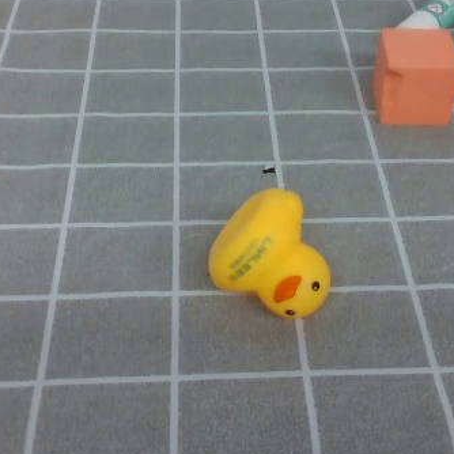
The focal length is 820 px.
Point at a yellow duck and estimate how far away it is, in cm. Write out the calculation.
Location: (268, 254)
Endpoints: (225, 226), (329, 273)
Size in the image = √((329 − 225)² + (273 − 226)²) = 114 px
Actual size ≈ 4.7 cm
Distance = focal length × actual size / size in the image = 820 × 4.7 / 114 = 33.8 cm
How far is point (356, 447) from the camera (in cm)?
28.7
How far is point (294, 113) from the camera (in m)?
0.43
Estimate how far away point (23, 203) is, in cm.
37.7
